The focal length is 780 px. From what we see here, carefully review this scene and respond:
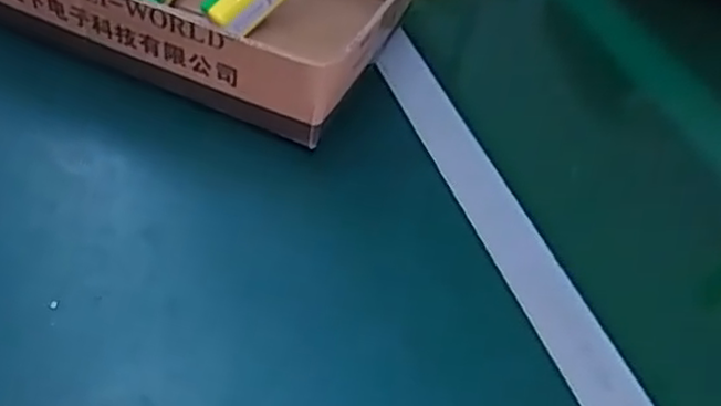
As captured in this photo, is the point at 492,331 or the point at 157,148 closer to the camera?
the point at 492,331

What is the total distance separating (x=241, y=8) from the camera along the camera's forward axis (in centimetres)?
60.9

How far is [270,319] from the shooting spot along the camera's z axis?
473 mm

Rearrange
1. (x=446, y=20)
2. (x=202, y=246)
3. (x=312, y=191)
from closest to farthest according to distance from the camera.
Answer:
(x=202, y=246), (x=312, y=191), (x=446, y=20)

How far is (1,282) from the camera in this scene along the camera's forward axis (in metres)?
0.455

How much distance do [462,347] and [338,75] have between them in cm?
18.9

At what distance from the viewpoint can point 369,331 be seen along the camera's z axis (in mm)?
478

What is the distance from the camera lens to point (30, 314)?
445 millimetres

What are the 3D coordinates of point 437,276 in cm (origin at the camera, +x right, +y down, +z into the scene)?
(4.5, 4.6, 50.7)

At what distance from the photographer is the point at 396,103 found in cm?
62.4

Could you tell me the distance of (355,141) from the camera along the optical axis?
59.5cm

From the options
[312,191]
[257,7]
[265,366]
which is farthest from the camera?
[257,7]

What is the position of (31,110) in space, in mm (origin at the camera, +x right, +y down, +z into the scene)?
(-262, -73, 583)

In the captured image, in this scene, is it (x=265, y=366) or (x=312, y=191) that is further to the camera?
(x=312, y=191)

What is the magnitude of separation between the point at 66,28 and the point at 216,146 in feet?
0.495

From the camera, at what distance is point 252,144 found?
1.872 ft

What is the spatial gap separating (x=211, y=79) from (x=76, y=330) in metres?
0.202

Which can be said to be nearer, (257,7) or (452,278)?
(452,278)

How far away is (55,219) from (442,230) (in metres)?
0.256

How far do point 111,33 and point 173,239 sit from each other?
169 mm

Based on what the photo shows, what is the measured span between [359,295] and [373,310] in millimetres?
13

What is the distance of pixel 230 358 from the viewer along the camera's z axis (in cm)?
45.0

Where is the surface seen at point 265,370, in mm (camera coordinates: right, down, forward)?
(-57, 96, 450)
